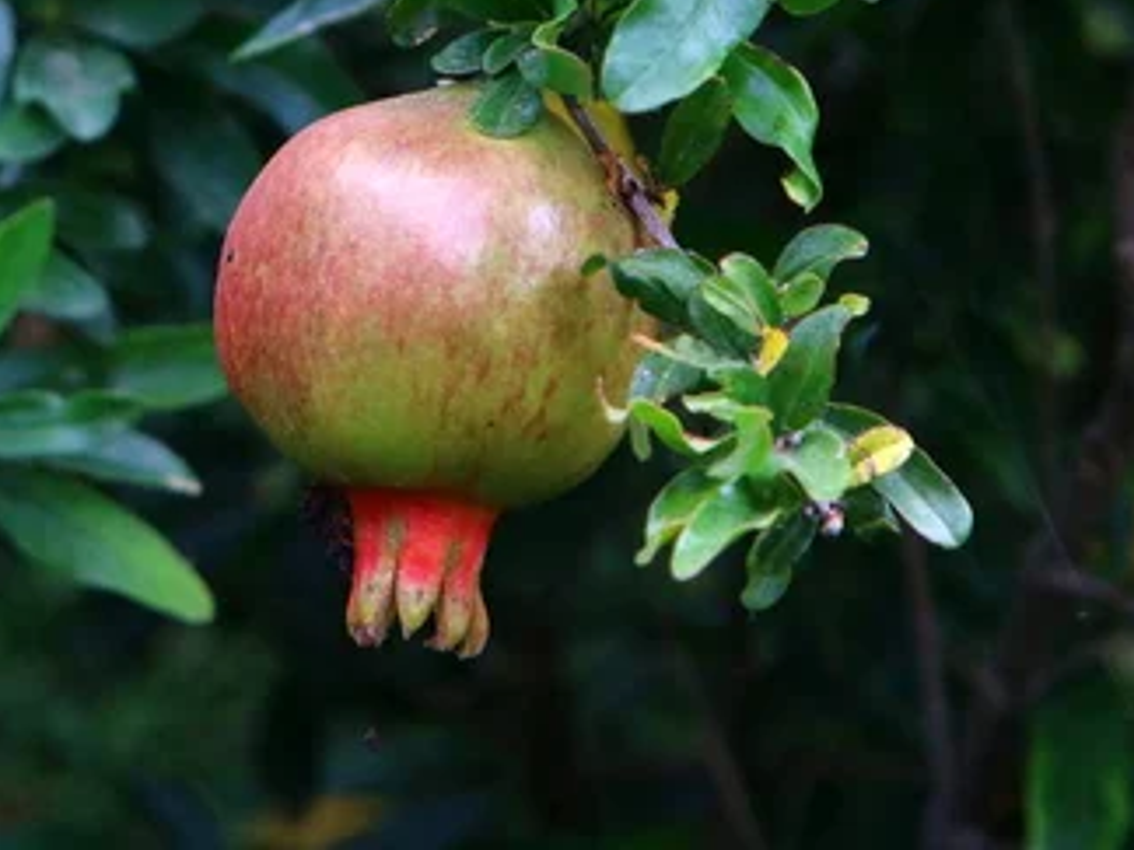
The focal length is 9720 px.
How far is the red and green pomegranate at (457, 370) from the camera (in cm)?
159.0
